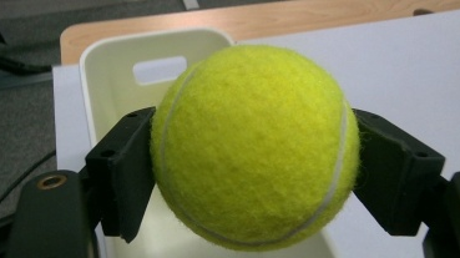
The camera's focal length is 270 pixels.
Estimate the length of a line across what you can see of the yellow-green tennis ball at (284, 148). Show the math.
Real span ≈ 6.8 cm
Edge pixels: (151, 148), (359, 148)
Span in the image = 359 − 151 = 208 px
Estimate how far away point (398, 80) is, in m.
0.326
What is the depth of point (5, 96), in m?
1.086
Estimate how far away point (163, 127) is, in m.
0.087
